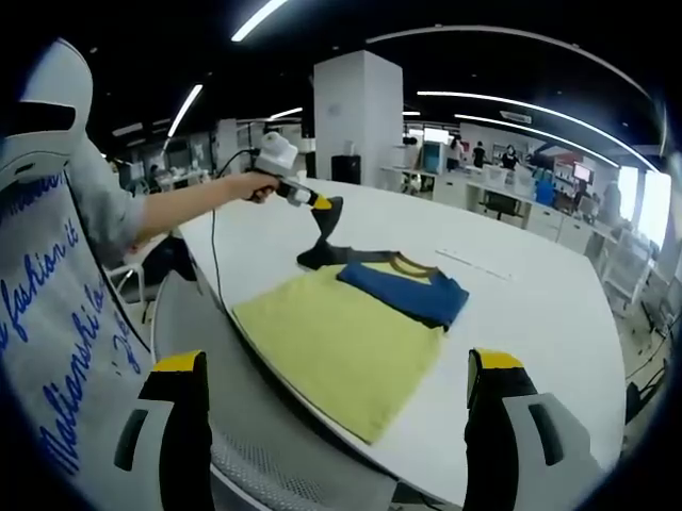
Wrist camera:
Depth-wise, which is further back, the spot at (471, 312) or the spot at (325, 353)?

The spot at (471, 312)

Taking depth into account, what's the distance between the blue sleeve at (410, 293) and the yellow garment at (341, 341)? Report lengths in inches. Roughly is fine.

About 8 inches

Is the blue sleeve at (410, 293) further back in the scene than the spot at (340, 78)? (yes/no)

No

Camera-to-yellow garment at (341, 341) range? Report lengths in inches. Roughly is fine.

About 15 inches

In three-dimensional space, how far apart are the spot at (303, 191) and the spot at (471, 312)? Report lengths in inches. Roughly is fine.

About 17 inches

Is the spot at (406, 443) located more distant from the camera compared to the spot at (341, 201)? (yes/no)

No

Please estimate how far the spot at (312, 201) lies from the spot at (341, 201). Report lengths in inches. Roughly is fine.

About 3 inches

